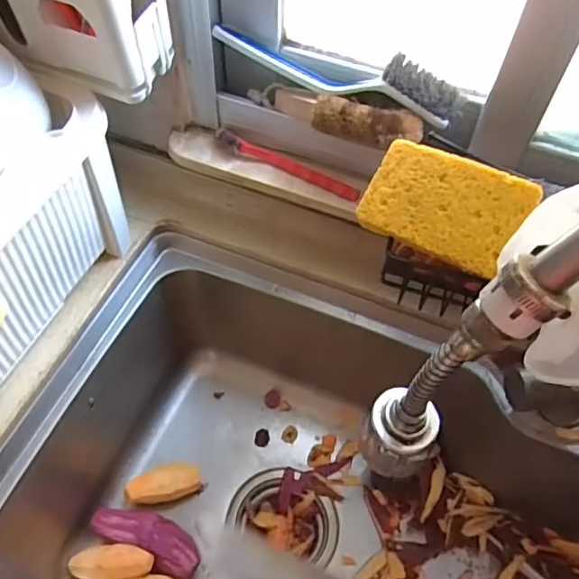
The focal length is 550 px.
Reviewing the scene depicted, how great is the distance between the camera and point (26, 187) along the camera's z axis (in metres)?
0.439

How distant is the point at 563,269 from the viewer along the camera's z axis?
23.5cm

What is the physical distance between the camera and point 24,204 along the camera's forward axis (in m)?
0.435

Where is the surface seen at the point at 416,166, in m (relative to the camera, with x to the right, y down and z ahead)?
(0.090, -0.087, 0.389)

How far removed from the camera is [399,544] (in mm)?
680

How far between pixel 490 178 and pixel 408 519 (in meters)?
0.505

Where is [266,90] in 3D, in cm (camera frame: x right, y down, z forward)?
(-2.4, -20.8, 57.5)

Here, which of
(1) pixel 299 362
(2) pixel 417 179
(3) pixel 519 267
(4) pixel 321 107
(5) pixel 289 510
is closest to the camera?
(3) pixel 519 267

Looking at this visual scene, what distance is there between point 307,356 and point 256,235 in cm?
33.5

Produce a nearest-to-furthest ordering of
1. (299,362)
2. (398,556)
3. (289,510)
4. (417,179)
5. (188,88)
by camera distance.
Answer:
(417,179), (188,88), (398,556), (289,510), (299,362)

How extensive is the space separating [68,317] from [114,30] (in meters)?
0.284

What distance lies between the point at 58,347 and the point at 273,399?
0.328 metres

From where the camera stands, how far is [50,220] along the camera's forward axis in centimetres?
47.1

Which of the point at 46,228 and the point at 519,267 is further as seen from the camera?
the point at 46,228

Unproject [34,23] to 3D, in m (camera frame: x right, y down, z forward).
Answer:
(-0.211, -0.220, 0.456)

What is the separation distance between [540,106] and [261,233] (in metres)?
0.340

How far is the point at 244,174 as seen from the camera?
1.911 feet

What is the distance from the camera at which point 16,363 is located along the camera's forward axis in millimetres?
520

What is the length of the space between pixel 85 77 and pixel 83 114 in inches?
1.44

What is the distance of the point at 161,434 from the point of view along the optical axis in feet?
2.427

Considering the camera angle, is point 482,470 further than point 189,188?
Yes

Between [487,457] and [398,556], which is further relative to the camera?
[487,457]

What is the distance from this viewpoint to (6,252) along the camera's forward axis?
432 mm
